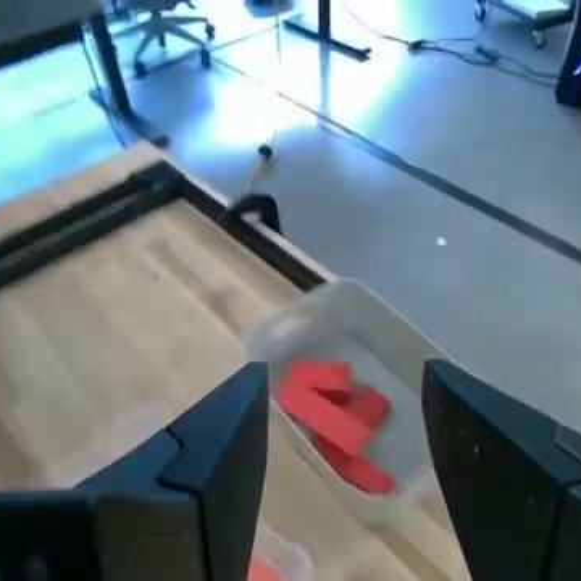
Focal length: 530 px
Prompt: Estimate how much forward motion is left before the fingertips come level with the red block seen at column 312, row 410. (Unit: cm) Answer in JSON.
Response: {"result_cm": 30.5}

